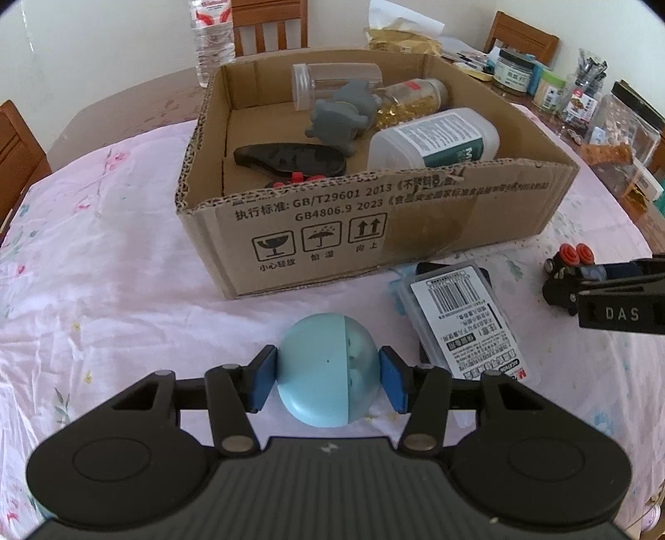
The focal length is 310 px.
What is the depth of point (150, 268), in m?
0.190
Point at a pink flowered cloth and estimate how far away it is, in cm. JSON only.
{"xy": [104, 291], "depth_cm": 17.8}
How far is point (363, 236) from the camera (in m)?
0.161
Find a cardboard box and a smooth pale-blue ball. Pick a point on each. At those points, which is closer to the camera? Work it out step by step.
Cardboard box: pixel (374, 233), depth ≈ 16.0 cm
Smooth pale-blue ball: pixel (328, 370), depth ≈ 13.4 cm
Comparison: 13.4 < 16.0
Answer: smooth pale-blue ball
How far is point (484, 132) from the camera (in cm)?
16.3
